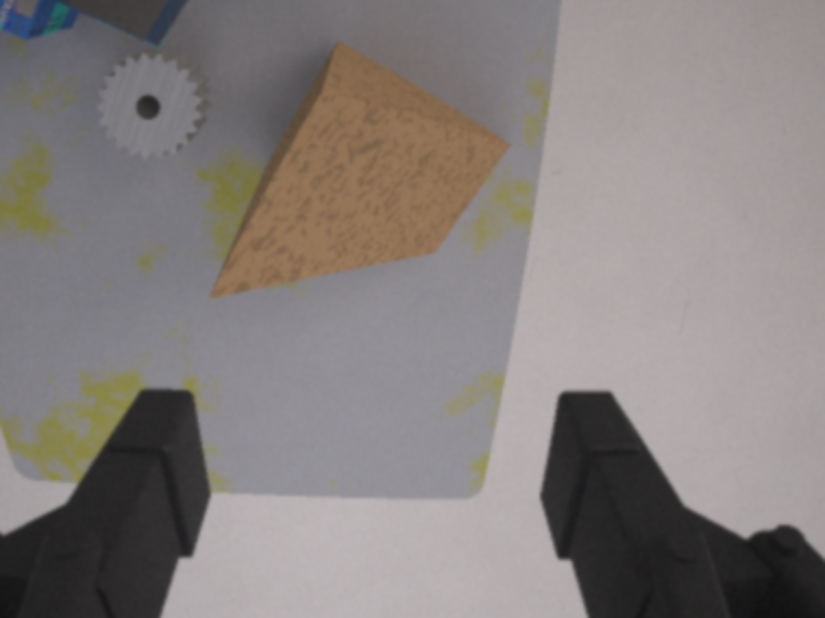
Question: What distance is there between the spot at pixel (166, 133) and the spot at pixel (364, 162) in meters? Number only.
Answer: 0.103

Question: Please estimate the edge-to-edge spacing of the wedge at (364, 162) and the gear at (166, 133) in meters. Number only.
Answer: 0.030

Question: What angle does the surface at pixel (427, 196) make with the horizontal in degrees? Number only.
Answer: 56

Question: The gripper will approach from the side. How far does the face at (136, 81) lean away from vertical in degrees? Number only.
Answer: 90

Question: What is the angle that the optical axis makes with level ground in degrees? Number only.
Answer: 61

